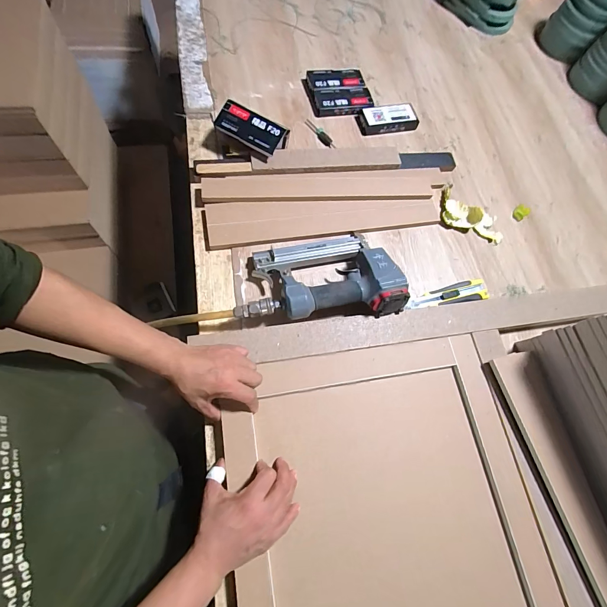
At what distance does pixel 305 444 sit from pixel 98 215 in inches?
57.24

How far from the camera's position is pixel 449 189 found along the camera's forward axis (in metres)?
0.629

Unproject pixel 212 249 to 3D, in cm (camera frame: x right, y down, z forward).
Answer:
(-15.7, -9.3, 56.7)

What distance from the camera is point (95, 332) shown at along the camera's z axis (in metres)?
0.364

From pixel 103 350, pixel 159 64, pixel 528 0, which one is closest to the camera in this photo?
pixel 103 350

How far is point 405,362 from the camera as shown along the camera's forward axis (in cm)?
50.0

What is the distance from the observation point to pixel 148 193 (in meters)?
1.502

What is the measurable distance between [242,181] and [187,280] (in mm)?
1436

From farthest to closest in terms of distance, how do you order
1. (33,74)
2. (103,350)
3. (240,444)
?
1. (33,74)
2. (240,444)
3. (103,350)

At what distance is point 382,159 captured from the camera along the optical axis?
2.019ft

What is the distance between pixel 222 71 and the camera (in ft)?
2.404

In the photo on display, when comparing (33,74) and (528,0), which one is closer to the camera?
(528,0)

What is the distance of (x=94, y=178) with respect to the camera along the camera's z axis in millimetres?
1408

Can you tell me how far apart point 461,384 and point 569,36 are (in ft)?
2.730

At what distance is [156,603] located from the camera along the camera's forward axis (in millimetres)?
321

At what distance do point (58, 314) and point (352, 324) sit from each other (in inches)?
14.44

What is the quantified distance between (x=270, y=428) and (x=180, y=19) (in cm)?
97.8

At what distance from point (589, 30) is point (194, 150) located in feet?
2.898

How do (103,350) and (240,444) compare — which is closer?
(103,350)

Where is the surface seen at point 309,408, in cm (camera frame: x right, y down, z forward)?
(0.8, 15.5, 48.5)

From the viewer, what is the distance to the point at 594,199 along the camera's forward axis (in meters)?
0.669

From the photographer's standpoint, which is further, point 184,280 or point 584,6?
point 184,280

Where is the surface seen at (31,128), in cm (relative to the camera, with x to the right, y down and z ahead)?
(-72.3, -46.6, 87.9)
